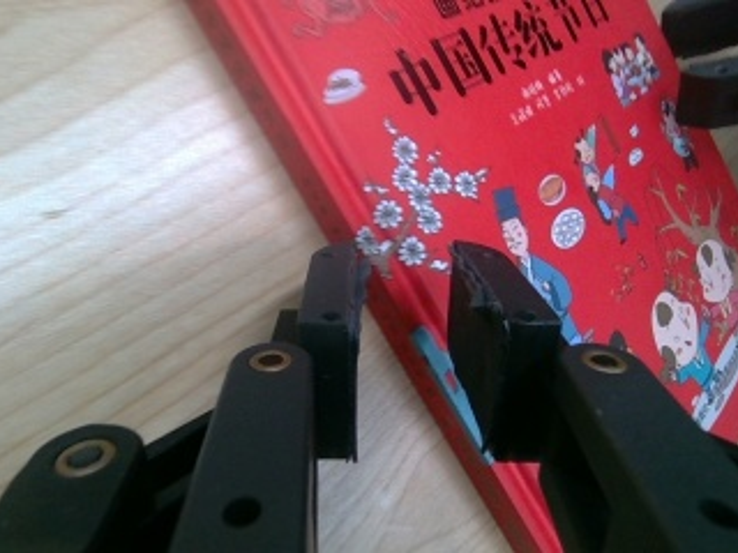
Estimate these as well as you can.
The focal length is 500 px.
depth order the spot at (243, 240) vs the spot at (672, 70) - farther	The spot at (672, 70)
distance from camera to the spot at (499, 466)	0.122 m
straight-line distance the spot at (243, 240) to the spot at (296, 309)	0.019 m
